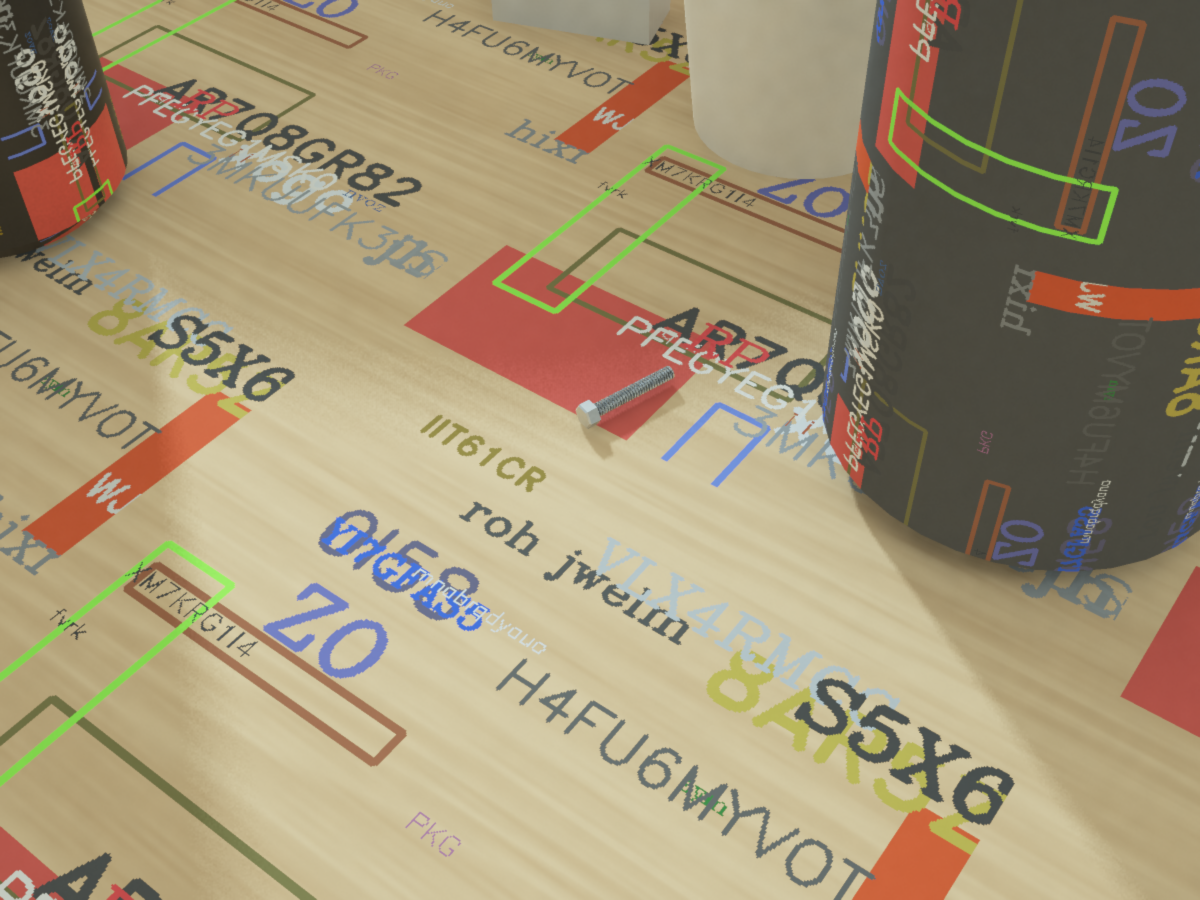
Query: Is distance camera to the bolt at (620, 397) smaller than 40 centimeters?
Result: yes
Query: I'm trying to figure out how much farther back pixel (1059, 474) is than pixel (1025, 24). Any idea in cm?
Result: about 4.7 centimeters
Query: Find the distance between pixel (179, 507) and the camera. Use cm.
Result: about 26.5 centimeters
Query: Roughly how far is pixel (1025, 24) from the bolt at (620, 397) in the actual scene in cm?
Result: about 12.0 centimeters
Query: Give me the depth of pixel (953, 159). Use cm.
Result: about 20.1 centimeters
